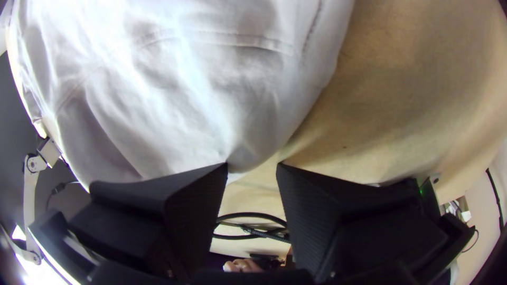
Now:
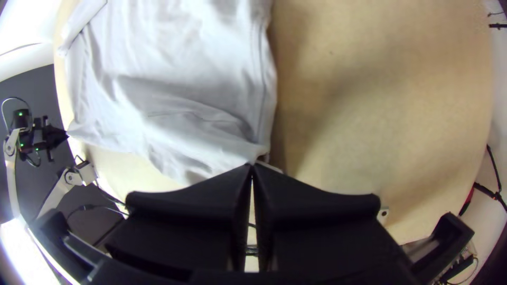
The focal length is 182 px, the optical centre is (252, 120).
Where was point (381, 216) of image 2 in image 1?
[432, 183]
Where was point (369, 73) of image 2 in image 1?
out of view
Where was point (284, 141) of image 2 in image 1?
[356, 54]
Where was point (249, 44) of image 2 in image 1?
out of view
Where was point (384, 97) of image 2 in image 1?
out of view
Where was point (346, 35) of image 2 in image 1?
out of view
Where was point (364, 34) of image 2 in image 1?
out of view
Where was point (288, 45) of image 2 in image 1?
out of view
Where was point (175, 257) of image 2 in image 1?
on the gripper
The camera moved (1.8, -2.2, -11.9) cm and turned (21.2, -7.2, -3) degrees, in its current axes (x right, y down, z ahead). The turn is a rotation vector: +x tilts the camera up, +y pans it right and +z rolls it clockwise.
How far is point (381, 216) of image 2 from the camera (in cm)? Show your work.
Match in image 1: (432, 183)
Lens distortion: too large to triangulate
Estimated depth ~ 17.0 cm
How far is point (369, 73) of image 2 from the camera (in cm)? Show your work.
Match in image 1: out of view, so can't triangulate
Estimated depth ~ 13.5 cm
